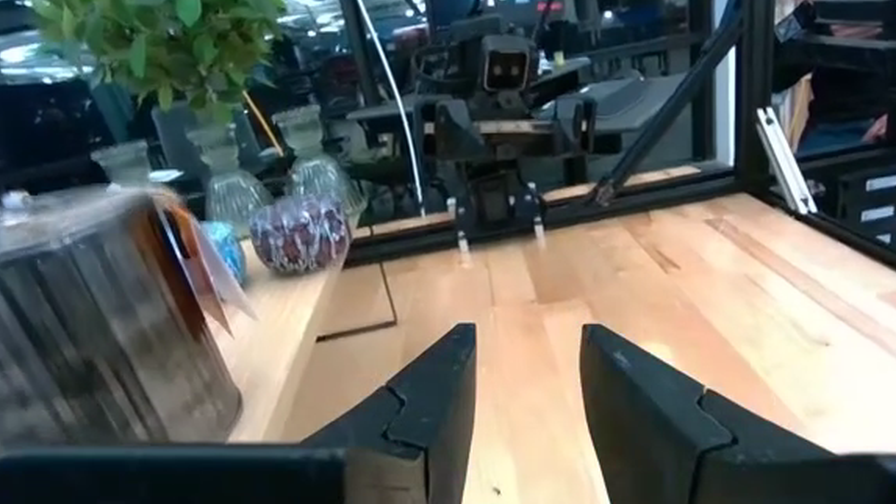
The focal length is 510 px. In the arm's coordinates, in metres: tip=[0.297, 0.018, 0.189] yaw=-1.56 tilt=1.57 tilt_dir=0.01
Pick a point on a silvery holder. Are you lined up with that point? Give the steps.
Silvery holder: at (102, 338)
Where the gripper would land if lowered straight down: below the image
Offset right in the image ≈ -0.123 m
Offset up in the image ≈ 0.034 m
Image right, in the arm's axes = (cos(yaw), sin(yaw)) = (cos(-1.56), sin(-1.56)) = (0.011, -1.000)
Image up, in the arm's axes = (-sin(yaw), cos(yaw)) = (1.000, 0.011)
Move = offset right × image right + offset up × image up = -0.123 × (0.011, -1.000) + 0.034 × (1.000, 0.011) = (0.033, 0.123) m
Target = tip + move = (0.297, 0.018) + (0.033, 0.123) = (0.330, 0.141) m
Distance to move = √(0.033² + 0.123²) = 0.127 m
Lined up (within 0.02 m)? 0.127 ≥ 0.02, so no
